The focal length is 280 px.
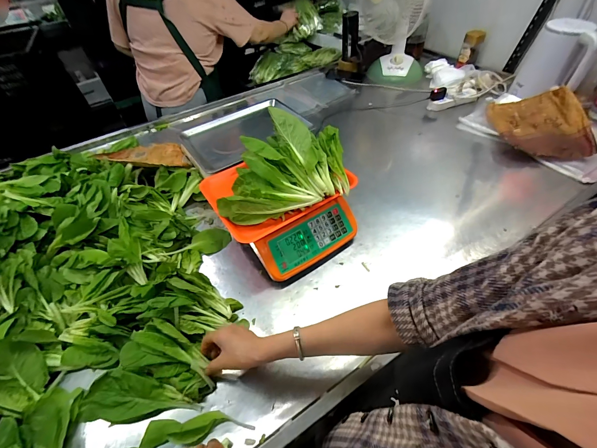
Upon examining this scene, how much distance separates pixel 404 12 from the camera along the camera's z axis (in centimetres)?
101.3

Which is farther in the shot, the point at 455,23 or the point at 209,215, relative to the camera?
the point at 455,23

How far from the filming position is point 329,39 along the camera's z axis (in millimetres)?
1334

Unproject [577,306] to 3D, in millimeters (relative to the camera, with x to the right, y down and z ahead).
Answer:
(162, 48, 163)

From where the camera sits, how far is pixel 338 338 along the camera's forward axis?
15.64 inches

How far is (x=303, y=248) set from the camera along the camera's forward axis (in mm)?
607

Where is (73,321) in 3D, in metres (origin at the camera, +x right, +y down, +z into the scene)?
(-0.440, 0.190, 0.549)

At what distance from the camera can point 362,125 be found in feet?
3.458

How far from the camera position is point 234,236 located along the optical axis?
539 mm

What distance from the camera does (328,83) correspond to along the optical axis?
1172 millimetres

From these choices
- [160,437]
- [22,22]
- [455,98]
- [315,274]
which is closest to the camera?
[160,437]

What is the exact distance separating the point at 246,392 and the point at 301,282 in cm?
22.3

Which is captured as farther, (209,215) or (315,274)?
(209,215)

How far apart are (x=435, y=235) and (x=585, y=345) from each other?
0.544 metres

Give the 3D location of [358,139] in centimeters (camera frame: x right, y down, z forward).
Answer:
(22.8, -31.8, 106.0)

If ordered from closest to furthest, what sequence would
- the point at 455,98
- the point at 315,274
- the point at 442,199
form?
the point at 315,274
the point at 442,199
the point at 455,98

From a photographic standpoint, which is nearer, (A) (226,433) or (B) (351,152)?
(A) (226,433)

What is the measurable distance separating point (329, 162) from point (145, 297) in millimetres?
451

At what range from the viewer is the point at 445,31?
1294 millimetres

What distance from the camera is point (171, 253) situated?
631 mm

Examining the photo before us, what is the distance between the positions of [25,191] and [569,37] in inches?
58.25

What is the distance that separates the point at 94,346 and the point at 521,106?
1317 mm

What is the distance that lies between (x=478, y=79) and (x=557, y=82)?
0.834 feet
